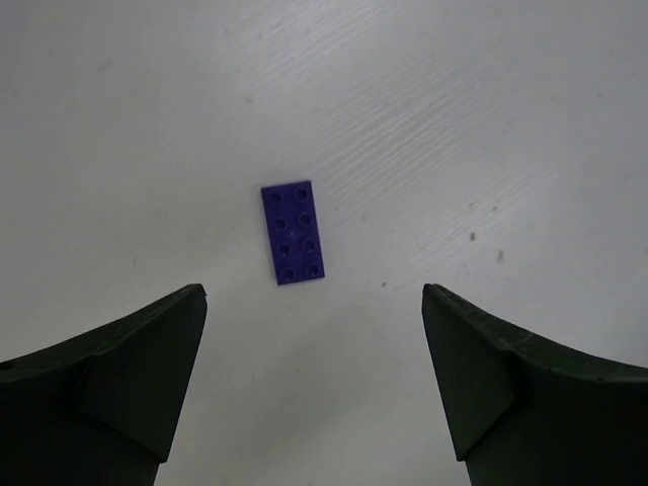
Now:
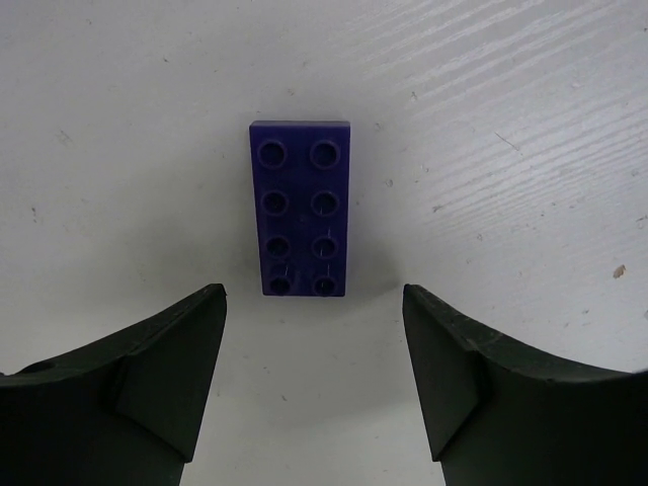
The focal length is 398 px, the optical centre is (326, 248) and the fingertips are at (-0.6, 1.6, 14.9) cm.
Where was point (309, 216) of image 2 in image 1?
[297, 229]
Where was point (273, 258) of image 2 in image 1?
[282, 257]
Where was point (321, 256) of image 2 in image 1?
[307, 252]
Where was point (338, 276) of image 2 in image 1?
[319, 263]
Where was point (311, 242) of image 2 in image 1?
[301, 244]
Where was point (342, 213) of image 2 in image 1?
[314, 223]
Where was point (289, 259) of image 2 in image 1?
[290, 257]
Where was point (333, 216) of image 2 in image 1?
[310, 226]
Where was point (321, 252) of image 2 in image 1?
[307, 250]
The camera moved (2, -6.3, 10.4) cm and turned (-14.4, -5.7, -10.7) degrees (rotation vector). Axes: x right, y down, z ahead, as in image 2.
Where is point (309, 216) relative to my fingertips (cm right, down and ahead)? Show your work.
Same point in image 1: (297, 229)
Lens distortion: small
Corrected for the turn = (297, 229) rotated by (14.4, 5.7, 10.7) degrees = (350, 124)
Shift in y = 124 - 216 = -92 px
Pixels from centre = 124 - 248 = -124 px
Depth = (focal length * move down - pixels from centre * move ahead) / shift = (398 * (-6.3) - (-124) * 10.4) / (-92) = (-2507.4 - (-1289.6)) / (-92) = -1217.8 / (-92) = 13.2 cm
Right of the camera = (x - centre x) * depth / focal length = (309 - 326) * 13.2 / 398 = -0.6 cm
Down from the camera = (y - centre y) * depth / focal length = (216 - 248) * 13.2 / 398 = -1.1 cm
Offset = (right, down, depth) - fingertips = (-0.6, -1.1, 13.2) - (-0.6, 1.6, 14.9) = (0.0, -2.7, -1.7) cm
Would the fingertips close on that exact spot? no
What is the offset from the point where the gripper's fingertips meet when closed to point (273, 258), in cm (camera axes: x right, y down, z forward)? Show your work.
Same point in image 1: (282, 257)
Lens distortion: small
Corrected for the turn = (282, 257) rotated by (14.4, 5.7, 10.7) degrees = (330, 151)
Shift in y = 151 - 258 = -107 px
Pixels from centre = 151 - 248 = -97 px
Depth = (focal length * move down - pixels from centre * move ahead) / shift = (398 * (-6.3) - (-97) * 10.4) / (-107) = (-2507.4 - (-1008.8)) / (-107) = -1498.6 / (-107) = 14.0 cm
Right of the camera = (x - centre x) * depth / focal length = (273 - 326) * 14.0 / 398 = -1.9 cm
Down from the camera = (y - centre y) * depth / focal length = (258 - 248) * 14.0 / 398 = 0.4 cm
Offset = (right, down, depth) - fingertips = (-1.9, 0.4, 14.0) - (-0.6, 1.6, 14.9) = (-1.3, -1.2, -0.9) cm
Would the fingertips close on that exact spot? maybe
